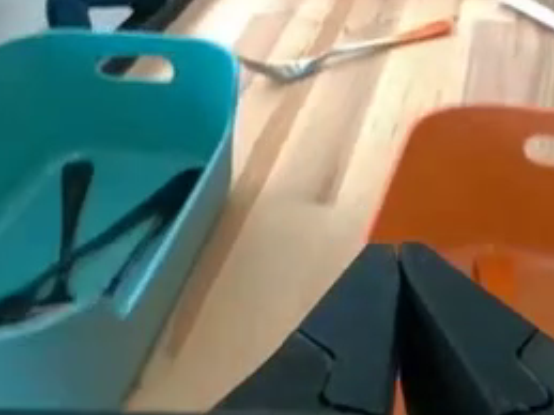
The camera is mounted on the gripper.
In this photo, of point column 105, row 266 and point column 493, row 390, the more distant one is point column 105, row 266.
Looking through the camera, point column 33, row 347 is about 23.6 cm away.
Taking depth into account, point column 469, row 369 and point column 347, row 302 are 1.9 cm apart.
